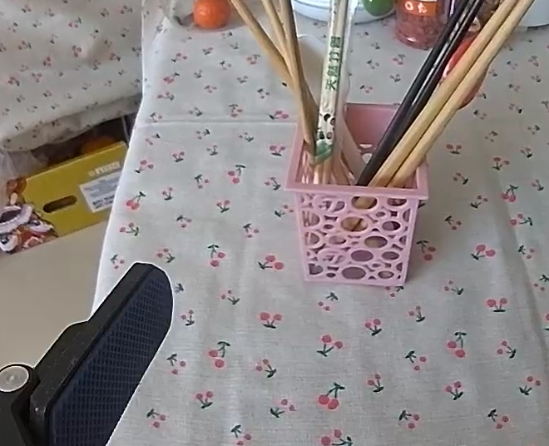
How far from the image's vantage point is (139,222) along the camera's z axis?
15.60 inches

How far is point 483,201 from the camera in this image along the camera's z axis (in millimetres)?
378

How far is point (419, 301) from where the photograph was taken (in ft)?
1.095

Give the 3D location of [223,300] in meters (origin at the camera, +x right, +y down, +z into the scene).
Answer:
(-0.036, 0.054, 0.350)

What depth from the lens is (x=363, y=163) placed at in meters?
0.321

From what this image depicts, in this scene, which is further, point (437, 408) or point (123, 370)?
point (437, 408)

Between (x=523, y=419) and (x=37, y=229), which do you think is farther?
(x=37, y=229)

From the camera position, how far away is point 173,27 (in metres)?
0.559

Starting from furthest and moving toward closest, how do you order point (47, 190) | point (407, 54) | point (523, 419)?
1. point (47, 190)
2. point (407, 54)
3. point (523, 419)

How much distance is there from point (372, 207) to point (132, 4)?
541 millimetres

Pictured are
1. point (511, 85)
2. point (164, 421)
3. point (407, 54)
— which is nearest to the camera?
point (164, 421)

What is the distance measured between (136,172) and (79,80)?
33.7 centimetres

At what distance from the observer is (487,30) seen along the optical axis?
0.214m

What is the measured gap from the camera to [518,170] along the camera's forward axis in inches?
15.56

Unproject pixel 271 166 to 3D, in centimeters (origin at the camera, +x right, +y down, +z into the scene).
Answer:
(-0.3, -4.7, 42.2)

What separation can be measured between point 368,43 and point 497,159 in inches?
7.92

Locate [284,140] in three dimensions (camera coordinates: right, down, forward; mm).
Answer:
(9, -71, 438)

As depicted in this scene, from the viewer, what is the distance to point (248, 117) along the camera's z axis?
1.499 ft

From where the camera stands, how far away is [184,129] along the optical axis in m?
0.454

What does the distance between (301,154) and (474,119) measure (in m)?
0.227

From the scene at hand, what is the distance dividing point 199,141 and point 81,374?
1.226ft

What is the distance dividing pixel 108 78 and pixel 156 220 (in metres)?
0.391

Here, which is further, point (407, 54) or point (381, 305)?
point (407, 54)
